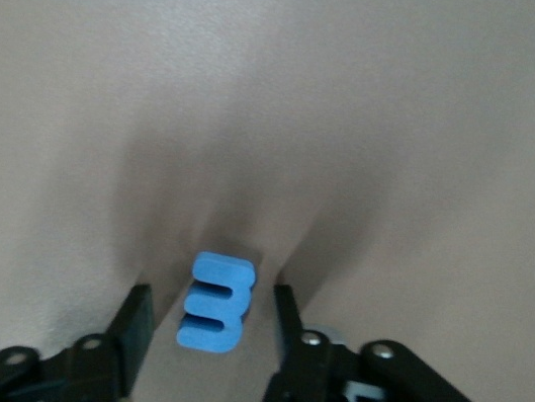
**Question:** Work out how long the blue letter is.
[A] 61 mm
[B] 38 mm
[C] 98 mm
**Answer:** B

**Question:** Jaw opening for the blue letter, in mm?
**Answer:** 24 mm

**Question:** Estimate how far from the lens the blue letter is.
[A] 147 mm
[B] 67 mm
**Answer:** A

